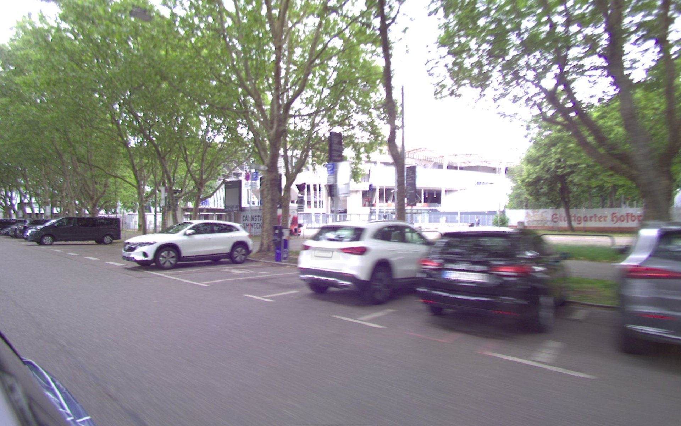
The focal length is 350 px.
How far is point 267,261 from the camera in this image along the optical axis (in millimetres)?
13784

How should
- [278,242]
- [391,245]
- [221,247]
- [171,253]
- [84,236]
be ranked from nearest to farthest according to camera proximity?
[391,245] → [171,253] → [221,247] → [278,242] → [84,236]

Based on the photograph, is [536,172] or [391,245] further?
[536,172]

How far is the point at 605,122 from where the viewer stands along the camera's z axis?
14.4 m

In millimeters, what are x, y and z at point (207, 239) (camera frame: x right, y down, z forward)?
(-4479, 925, 12391)

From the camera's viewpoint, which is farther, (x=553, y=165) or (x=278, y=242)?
(x=553, y=165)

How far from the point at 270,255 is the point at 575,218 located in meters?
31.6

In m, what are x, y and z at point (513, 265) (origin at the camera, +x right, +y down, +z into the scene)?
(2.31, 0.67, 4.60)

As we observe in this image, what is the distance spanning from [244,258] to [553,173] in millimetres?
28345

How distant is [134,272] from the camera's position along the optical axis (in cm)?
1037

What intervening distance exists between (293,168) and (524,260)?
85.3 feet

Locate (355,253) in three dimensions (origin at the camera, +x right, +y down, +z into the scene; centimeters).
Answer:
(36, 73, 641)

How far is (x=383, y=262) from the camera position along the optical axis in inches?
272

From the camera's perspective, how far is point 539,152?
1254 inches

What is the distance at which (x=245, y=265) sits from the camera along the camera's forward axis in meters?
13.1

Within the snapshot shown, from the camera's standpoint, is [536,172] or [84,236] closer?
[84,236]

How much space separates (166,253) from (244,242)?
3001mm

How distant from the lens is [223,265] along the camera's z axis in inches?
504

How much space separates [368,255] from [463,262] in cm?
198

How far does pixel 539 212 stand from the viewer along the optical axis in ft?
118

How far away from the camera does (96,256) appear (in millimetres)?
15734

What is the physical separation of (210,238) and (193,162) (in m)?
32.3

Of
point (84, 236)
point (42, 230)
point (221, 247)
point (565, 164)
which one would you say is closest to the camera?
point (221, 247)
